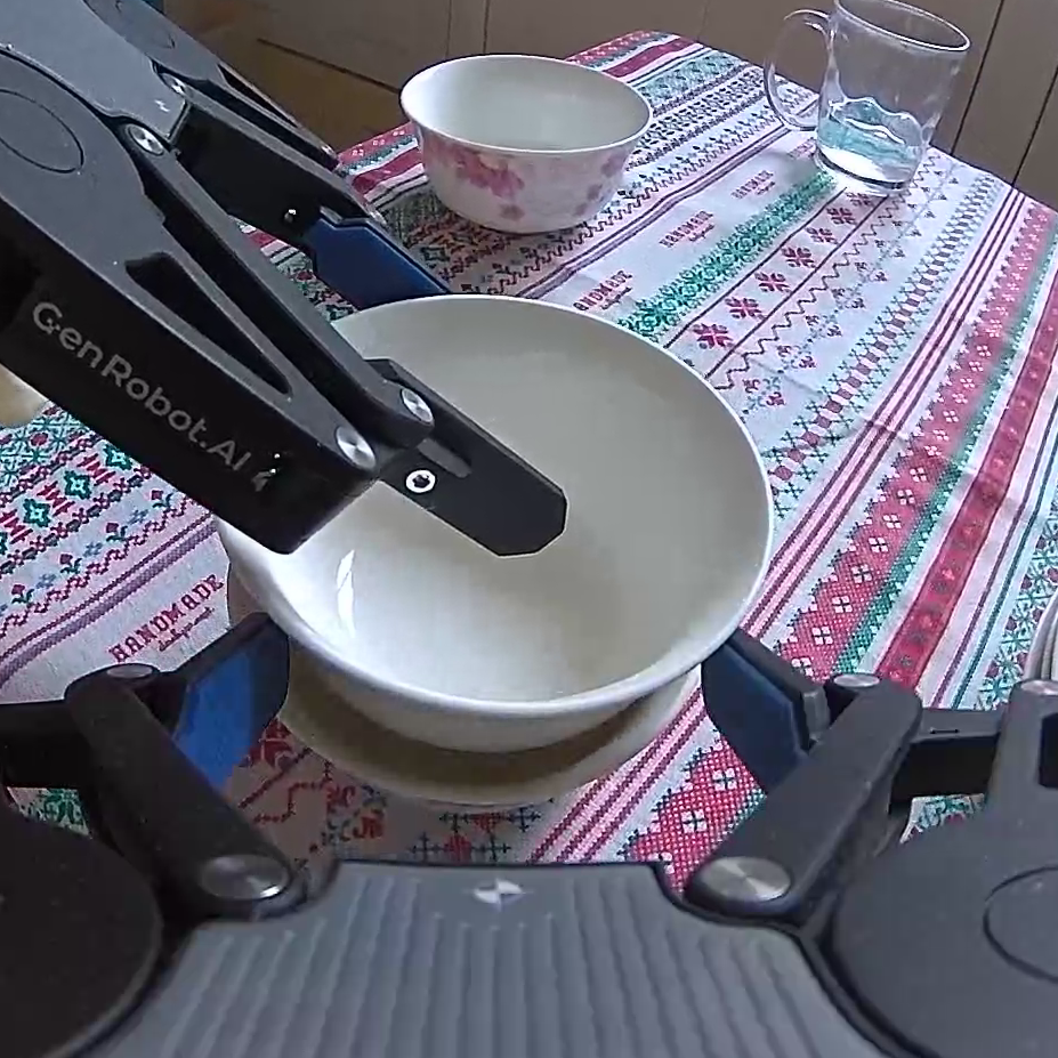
Q1. Judging by the image, how wide do you think the small floral bowl near column 484, row 112 is in meters? Digits only.
A1. 0.089

Q2. Say which is more distant from the camera: the small floral bowl near column 484, row 112 or the white bowl near column 453, row 643.
A2. small floral bowl

